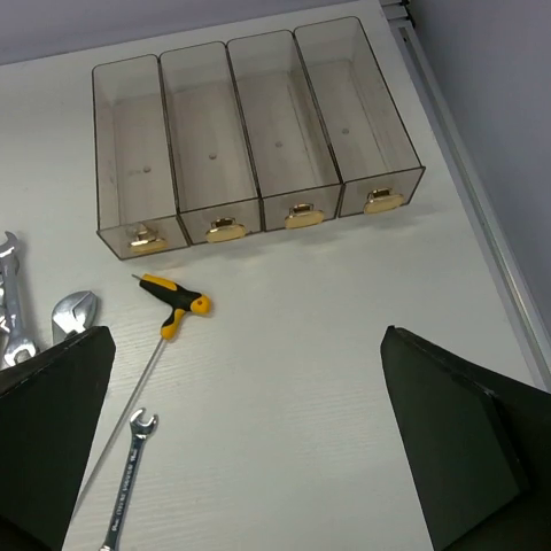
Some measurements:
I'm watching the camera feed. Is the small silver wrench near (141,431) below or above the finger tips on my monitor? below
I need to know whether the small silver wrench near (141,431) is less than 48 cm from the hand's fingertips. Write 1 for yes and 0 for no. 1
